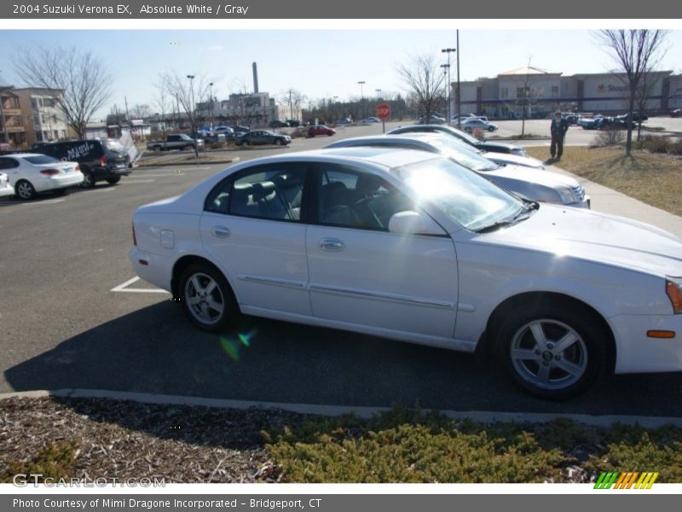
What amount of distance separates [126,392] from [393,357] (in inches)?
80.5

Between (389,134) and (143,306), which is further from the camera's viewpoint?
(389,134)

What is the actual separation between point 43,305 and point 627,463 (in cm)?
593

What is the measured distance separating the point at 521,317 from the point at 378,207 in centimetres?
133

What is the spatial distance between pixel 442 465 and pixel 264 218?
2608 mm

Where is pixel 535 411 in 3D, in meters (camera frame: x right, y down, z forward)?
(1.27, 1.01, 3.73)

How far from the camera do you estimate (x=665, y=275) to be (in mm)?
3531

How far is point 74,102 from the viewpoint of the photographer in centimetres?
3116

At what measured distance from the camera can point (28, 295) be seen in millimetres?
6816

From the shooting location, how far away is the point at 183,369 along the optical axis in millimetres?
4602

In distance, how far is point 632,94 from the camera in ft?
66.9

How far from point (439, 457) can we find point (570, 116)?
6322cm

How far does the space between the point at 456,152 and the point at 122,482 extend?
8296 millimetres

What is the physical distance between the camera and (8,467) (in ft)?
10.1

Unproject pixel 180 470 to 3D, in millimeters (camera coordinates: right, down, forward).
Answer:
(-858, 1145, 3055)

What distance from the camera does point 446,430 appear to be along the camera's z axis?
331 centimetres

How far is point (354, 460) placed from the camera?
3031 millimetres

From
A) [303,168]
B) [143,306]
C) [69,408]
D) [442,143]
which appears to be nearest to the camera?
[69,408]

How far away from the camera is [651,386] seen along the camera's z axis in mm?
3990

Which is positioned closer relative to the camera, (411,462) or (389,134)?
(411,462)

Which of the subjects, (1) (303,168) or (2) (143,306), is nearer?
(1) (303,168)

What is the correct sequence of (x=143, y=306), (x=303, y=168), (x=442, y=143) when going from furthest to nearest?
(x=442, y=143) → (x=143, y=306) → (x=303, y=168)

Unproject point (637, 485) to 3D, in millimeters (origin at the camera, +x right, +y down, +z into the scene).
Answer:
(1455, 1124, 2811)
